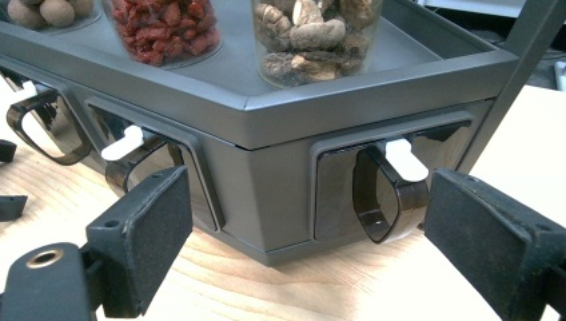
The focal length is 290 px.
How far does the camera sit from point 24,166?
30.9 centimetres

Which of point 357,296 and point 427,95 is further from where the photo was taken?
point 357,296

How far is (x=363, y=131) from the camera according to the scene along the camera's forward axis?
0.133 m

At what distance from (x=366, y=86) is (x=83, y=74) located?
0.485ft

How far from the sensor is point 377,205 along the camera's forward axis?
174mm

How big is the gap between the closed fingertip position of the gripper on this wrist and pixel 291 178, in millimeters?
30

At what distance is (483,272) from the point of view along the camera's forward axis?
2.82 inches

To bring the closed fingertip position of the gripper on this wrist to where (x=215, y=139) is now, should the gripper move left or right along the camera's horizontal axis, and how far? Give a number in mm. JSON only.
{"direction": "left", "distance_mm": 39}

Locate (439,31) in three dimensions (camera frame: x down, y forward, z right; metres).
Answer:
(-0.074, 0.166, 0.091)

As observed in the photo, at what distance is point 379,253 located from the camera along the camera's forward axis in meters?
0.223

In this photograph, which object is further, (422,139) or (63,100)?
(63,100)

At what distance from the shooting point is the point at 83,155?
0.772ft

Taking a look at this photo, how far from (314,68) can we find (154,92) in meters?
0.075

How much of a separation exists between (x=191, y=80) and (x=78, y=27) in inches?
6.92

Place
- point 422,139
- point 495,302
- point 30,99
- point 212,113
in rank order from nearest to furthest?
point 495,302 → point 212,113 → point 422,139 → point 30,99

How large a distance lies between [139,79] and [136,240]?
92mm

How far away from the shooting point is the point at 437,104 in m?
0.134

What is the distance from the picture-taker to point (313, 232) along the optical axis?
0.567ft

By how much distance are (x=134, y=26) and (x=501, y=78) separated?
0.188 metres

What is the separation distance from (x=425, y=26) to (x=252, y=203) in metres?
0.149

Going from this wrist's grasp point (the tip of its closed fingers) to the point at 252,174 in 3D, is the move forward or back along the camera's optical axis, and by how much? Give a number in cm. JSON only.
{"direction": "forward", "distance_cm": 2.1}

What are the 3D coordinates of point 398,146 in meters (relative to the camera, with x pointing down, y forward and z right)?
(-0.007, 0.137, 0.055)

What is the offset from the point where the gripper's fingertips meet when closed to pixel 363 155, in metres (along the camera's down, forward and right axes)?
(-0.009, 0.025, 0.029)

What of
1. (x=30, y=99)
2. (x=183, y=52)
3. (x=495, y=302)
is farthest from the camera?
(x=30, y=99)

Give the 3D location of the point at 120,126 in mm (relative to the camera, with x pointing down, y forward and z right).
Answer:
(-19, 159, -89)

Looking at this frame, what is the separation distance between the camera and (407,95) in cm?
12.5
